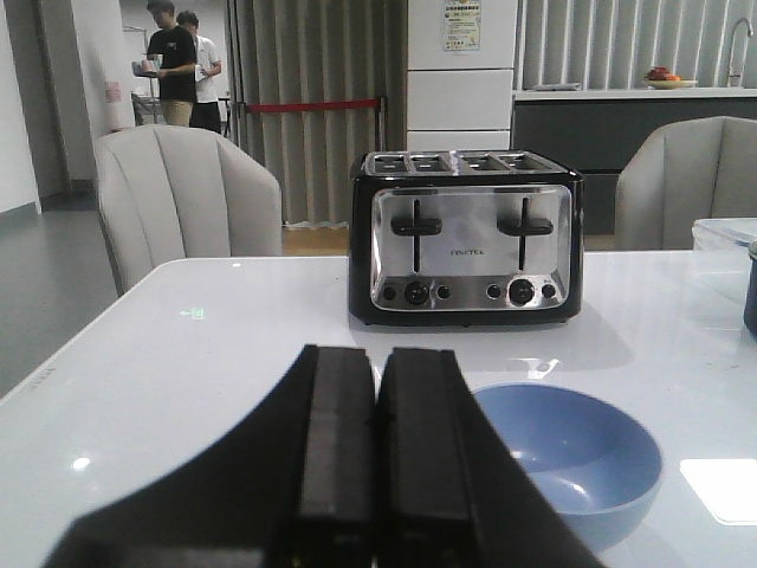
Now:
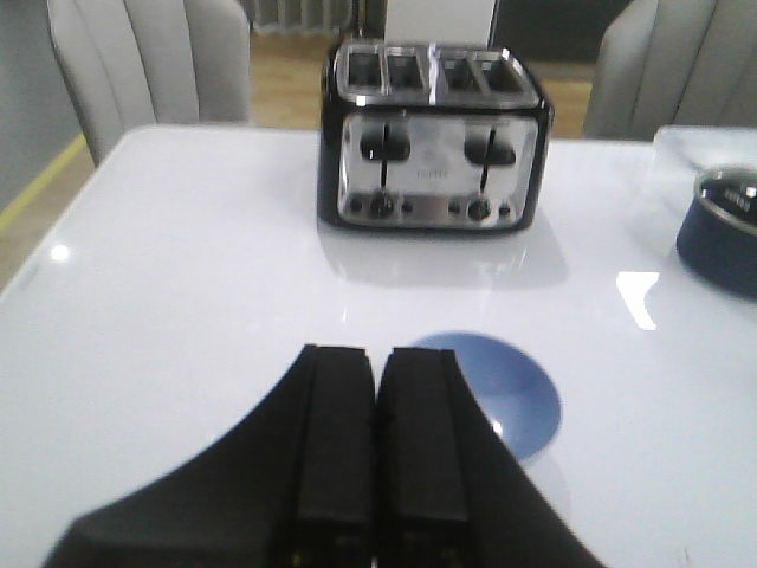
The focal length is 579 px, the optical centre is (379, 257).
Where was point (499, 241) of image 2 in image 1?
[547, 331]
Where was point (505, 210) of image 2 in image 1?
[549, 289]
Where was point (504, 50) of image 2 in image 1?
[525, 152]
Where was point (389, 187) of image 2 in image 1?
[423, 271]
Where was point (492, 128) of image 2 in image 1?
[524, 196]
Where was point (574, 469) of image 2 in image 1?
[690, 544]
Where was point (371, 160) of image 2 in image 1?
[404, 235]
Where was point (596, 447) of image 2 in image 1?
[712, 519]
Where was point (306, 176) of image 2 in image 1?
[336, 286]
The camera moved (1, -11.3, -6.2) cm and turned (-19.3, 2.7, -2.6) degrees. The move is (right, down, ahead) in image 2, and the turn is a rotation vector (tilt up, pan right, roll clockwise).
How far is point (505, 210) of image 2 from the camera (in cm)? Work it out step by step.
Same point in image 1: (549, 289)
Lens distortion: small
Without the rotation = (549, 289) rotated by (19.3, -2.7, 2.6) degrees = (528, 98)
Shift in y = 98 − 210 = -112 px
Pixels from centre = 98 − 257 = -159 px
Depth = (focal length × move down − pixels from centre × move ahead) / shift = (579 × (-11.3) − (-159) × (-6.2)) / (-112) = (-6542.7 − 985.8) / (-112) = -7528.5 / (-112) = 67.2 cm
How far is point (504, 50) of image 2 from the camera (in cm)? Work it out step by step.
Same point in image 1: (525, 152)
Lens distortion: small
Without the rotation = (525, 152) rotated by (19.3, -2.7, 2.6) degrees = (523, -61)
Shift in y = -61 − 50 = -111 px
Pixels from centre = -61 − 257 = -318 px
Depth = (focal length × move down − pixels from centre × move ahead) / shift = (579 × (-11.3) − (-318) × (-6.2)) / (-111) = (-6542.7 − 1971.6) / (-111) = -8514.3 / (-111) = 76.7 cm
